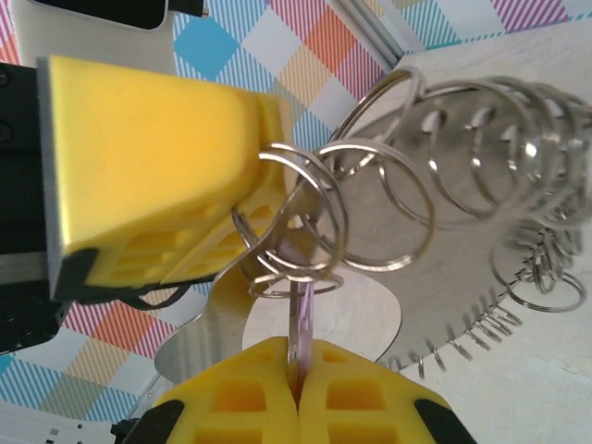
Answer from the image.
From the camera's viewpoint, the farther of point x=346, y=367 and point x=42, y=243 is point x=42, y=243.
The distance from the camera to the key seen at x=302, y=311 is 0.08 m.
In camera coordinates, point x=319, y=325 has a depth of 0.48 m.
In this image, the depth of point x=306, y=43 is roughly 0.70 m.
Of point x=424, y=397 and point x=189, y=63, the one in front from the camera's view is point x=424, y=397.
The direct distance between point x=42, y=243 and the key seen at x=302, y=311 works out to 0.09 m.
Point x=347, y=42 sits 0.73 m from the camera.
